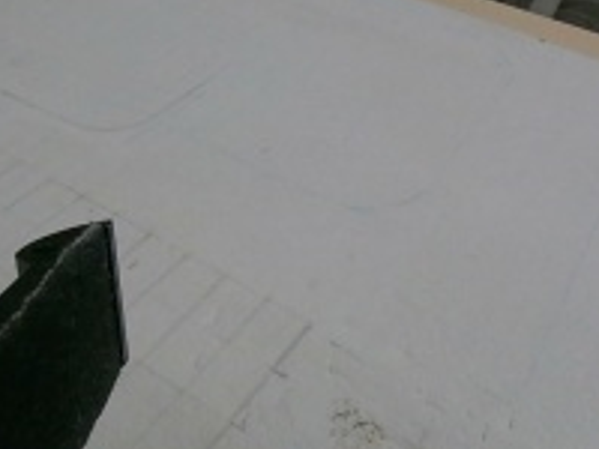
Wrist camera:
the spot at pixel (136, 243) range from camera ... 26.3 cm
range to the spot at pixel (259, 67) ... 36.2 cm
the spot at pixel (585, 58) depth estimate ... 38.3 cm
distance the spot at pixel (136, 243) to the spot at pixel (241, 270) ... 4.5 cm
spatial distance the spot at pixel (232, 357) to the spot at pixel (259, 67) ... 19.0 cm
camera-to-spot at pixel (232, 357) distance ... 22.7 cm
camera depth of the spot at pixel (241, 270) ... 25.5 cm
